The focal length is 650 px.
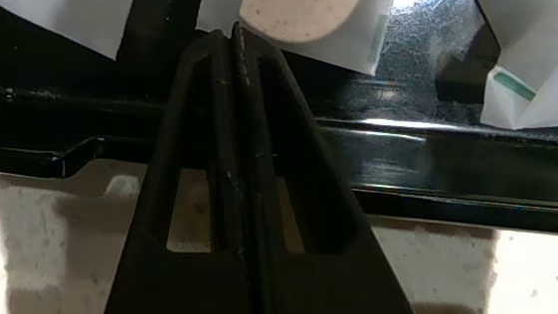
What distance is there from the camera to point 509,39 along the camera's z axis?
133 millimetres

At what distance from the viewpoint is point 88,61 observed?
0.489 feet

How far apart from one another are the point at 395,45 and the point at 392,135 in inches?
0.76

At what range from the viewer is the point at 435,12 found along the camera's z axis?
0.138 metres

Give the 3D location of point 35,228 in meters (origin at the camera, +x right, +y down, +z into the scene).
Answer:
(-0.061, 0.018, 0.159)

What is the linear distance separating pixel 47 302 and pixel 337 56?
0.096m

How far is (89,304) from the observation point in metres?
0.162

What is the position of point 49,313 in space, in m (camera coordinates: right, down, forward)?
(-0.059, 0.040, 0.163)

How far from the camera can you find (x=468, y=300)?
0.521ft

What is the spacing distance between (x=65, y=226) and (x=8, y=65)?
43 millimetres

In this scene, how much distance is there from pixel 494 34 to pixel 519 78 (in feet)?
0.038

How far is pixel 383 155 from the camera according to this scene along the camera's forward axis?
0.137 m

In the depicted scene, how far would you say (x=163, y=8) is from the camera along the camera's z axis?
0.468 ft

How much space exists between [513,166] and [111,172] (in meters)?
0.088

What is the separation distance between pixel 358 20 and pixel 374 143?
2.6 cm

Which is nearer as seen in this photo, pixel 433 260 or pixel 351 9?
pixel 351 9

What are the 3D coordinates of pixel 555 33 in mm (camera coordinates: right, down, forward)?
(49, -23, 124)

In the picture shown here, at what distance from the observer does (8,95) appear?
152mm

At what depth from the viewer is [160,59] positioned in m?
0.147
